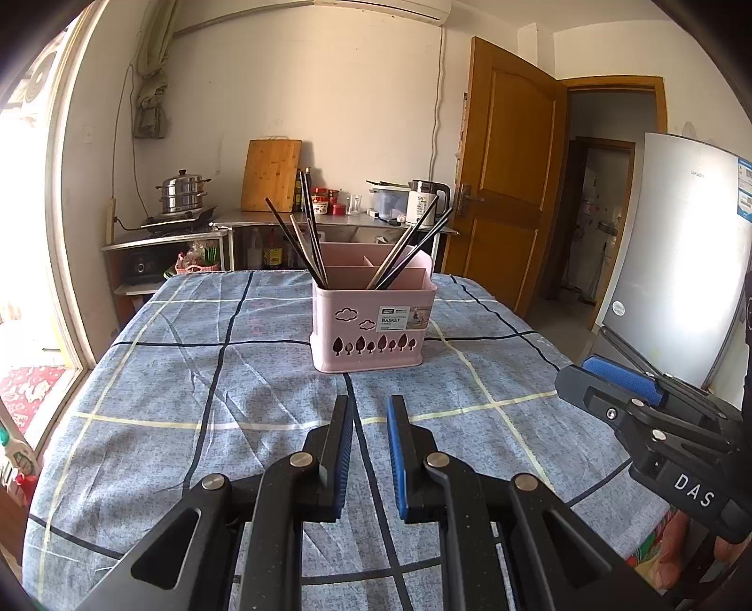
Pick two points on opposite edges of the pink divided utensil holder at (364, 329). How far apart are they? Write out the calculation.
True size: about 17.3 cm
Opposite edges: (370, 370), (376, 244)
Size in the image = sqrt((376 - 370)^2 + (370 - 244)^2) = 126 px
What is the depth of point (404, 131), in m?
1.465
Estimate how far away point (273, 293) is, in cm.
53.4
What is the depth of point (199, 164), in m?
1.278
